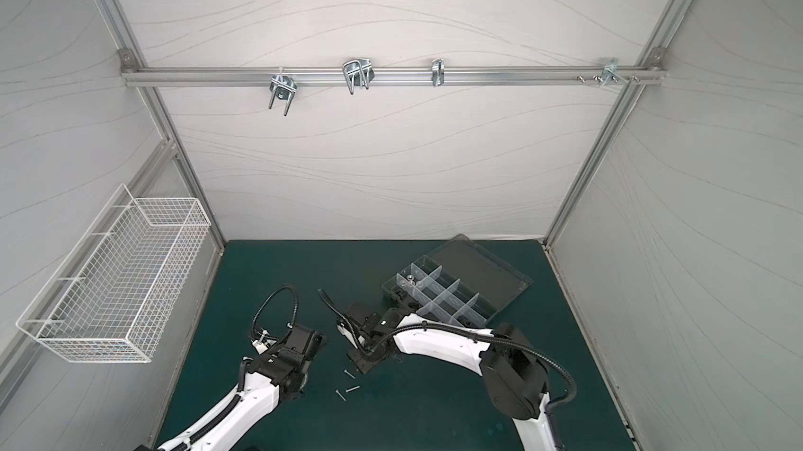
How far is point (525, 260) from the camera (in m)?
1.21
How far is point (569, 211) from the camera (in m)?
1.16
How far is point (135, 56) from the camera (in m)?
0.79
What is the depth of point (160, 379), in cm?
90.7
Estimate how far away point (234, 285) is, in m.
1.14
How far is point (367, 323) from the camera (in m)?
0.72
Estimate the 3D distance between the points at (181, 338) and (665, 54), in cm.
144.9
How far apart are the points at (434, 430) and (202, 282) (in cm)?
87.5
